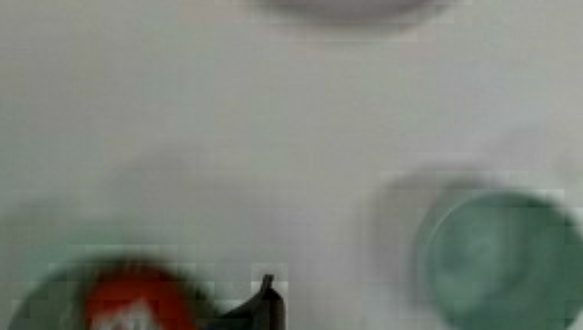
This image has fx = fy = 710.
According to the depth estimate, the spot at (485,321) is five hundred thirty millimetres from the camera.
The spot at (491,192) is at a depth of five hundred thirty-eight millimetres.
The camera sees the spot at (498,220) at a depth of five hundred thirty-five millimetres.
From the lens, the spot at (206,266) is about five hundred thirty-six millimetres away.
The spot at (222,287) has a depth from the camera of five hundred thirty-five millimetres.
